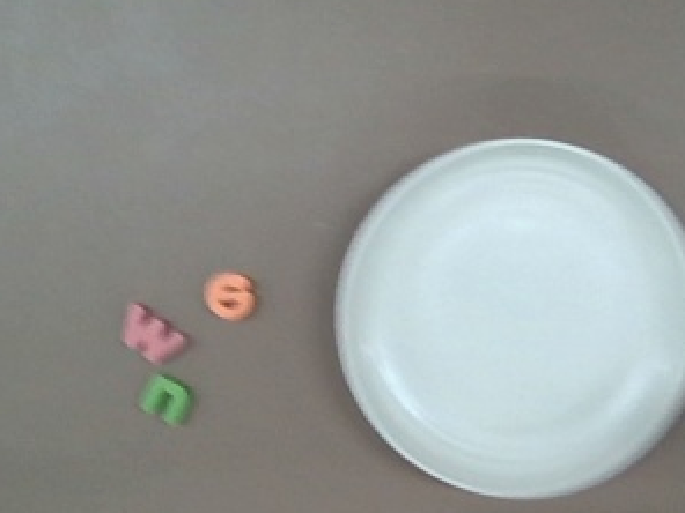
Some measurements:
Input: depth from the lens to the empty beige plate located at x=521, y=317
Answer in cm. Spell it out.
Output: Fifty centimetres.
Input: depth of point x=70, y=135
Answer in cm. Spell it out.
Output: Fifty-four centimetres.
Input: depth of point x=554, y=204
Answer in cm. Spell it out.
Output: Fifty centimetres.
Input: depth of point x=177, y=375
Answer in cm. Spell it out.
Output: Fifty-four centimetres.
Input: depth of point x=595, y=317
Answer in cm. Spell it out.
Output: Fifty centimetres.
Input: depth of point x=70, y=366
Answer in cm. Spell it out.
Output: Fifty-five centimetres.
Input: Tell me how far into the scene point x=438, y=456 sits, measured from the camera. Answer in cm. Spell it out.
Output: Fifty centimetres.
